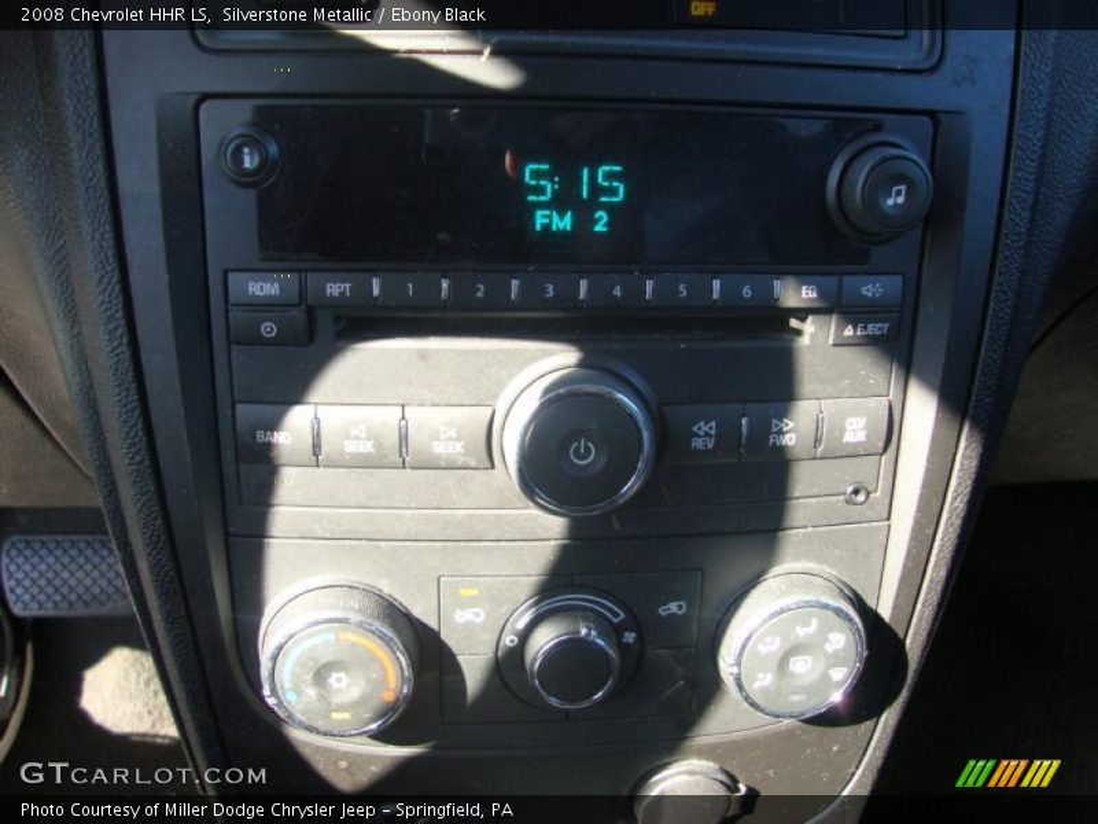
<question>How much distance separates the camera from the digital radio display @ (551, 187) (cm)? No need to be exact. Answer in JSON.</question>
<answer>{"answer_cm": 39}</answer>
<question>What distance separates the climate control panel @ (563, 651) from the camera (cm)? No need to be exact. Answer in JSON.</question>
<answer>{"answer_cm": 42}</answer>
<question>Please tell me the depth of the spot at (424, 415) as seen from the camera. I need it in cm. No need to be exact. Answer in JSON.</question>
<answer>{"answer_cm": 40}</answer>
